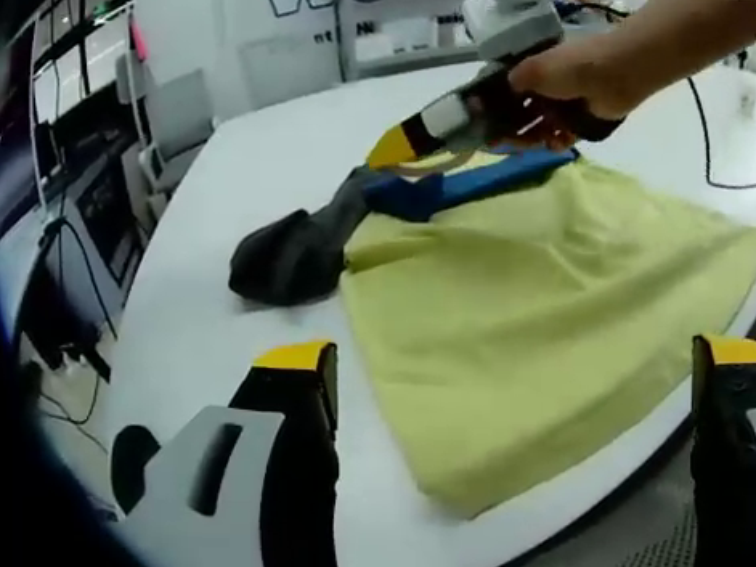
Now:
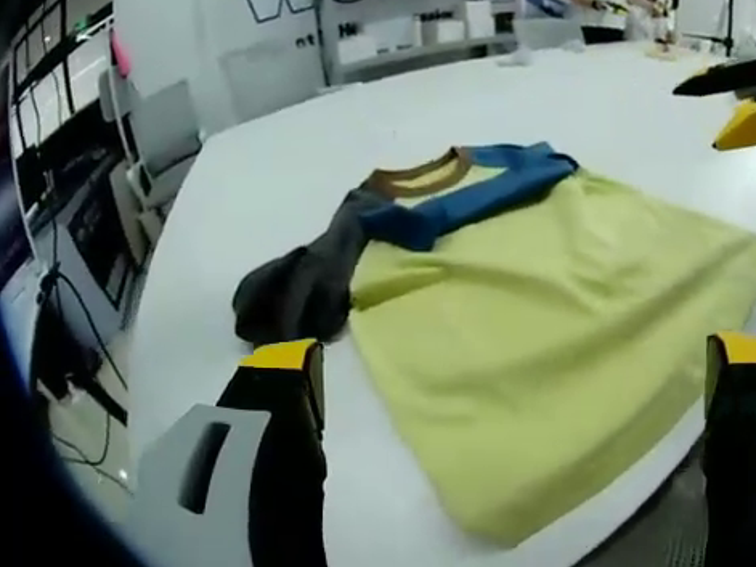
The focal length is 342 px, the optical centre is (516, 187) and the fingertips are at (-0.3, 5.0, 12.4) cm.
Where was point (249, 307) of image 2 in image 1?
[245, 264]
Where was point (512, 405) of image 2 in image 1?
[491, 369]
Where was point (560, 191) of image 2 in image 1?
[560, 176]
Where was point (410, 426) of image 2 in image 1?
[383, 382]
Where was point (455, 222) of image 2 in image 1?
[454, 198]
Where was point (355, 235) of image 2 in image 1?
[356, 206]
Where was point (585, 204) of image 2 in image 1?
[583, 189]
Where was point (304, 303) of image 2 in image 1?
[297, 263]
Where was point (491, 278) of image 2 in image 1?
[484, 250]
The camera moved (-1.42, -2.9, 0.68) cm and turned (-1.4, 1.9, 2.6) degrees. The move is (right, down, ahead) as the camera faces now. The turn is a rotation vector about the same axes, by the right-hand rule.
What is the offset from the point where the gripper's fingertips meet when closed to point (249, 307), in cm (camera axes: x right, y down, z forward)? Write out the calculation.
In image 1: (245, 264)
Lens distortion: too large to triangulate
Estimated depth ≈ 20.1 cm
Right of the camera ≈ -21.7 cm
Down from the camera ≈ 9.7 cm
Offset = (right, down, depth) - fingertips = (-21.7, 9.7, 20.1) - (-0.3, 5.0, 12.4) = (-21.4, 4.7, 7.7) cm
Between the fingers? no
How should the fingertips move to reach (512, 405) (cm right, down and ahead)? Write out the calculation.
In image 1: (491, 369)
Lens distortion: too large to triangulate
Estimated depth ≈ 18.1 cm
Right of the camera ≈ -0.2 cm
Down from the camera ≈ 13.5 cm
Offset = (right, down, depth) - fingertips = (-0.2, 13.5, 18.1) - (-0.3, 5.0, 12.4) = (0.1, 8.5, 5.7) cm
Between the fingers? no
